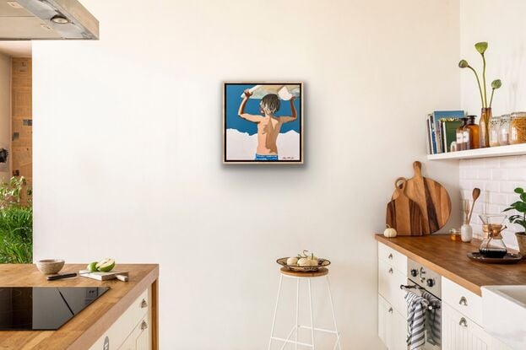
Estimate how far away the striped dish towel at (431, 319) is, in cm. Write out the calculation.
Edges: (430, 293), (435, 346)
Actual span ≈ 28.0 cm
Apparent span = sqrt((435 - 430)^2 + (346 - 293)^2) = 53 px
Focal length ≈ 530 px
Distance = focal length * actual span / apparent span = 530 * 28.0 / 53 = 280.0 cm
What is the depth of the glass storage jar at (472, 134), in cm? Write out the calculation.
Edges: (471, 115), (471, 149)
Actual span ≈ 22.1 cm
Apparent span = 149 - 115 = 34 px
Distance = focal length * actual span / apparent span = 530 * 22.1 / 34 = 344.5 cm
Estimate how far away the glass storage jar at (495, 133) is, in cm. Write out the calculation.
Edges: (495, 116), (494, 146)
Actual span ≈ 17.0 cm
Apparent span = sqrt((495 - 494)^2 + (146 - 116)^2) = 30 px
Distance = focal length * actual span / apparent span = 530 * 17.0 / 30 = 300.3 cm
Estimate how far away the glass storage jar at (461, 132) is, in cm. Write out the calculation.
Edges: (461, 118), (461, 150)
Actual span ≈ 21.4 cm
Apparent span = 150 - 118 = 32 px
Distance = focal length * actual span / apparent span = 530 * 21.4 / 32 = 354.4 cm
